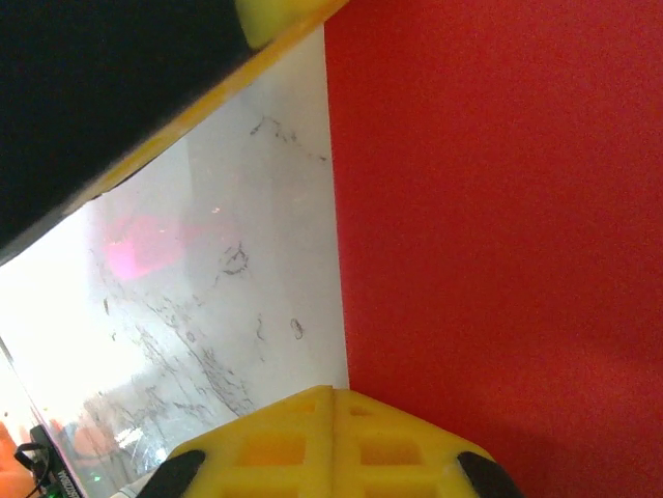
[INFO] estimated 3D distance, the paper near [497, 208] to pixel [348, 283]: 3.3 cm
[INFO] pixel [395, 57] range from camera: 6.2 cm
[INFO] the paper near [497, 208] depth value: 5.8 cm
[INFO] pixel [37, 341] z distance from camera: 33.2 cm
[INFO] pixel [179, 429]–pixel [395, 57] distance: 16.1 cm
[INFO] pixel [179, 429] depth (from camera): 16.5 cm
[INFO] pixel [348, 283] z distance from camera: 8.0 cm
